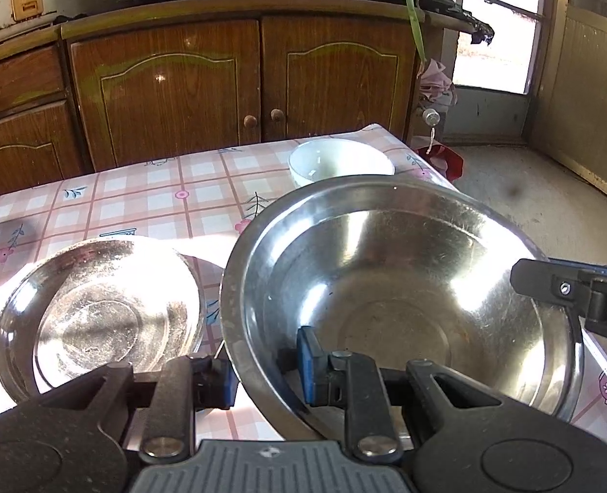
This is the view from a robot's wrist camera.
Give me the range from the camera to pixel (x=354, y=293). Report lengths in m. roughly 0.189 metres
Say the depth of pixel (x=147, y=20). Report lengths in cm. roughly 53.4 centimetres
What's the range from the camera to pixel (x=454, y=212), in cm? roughly 19.2 centimetres
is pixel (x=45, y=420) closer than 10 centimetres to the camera yes
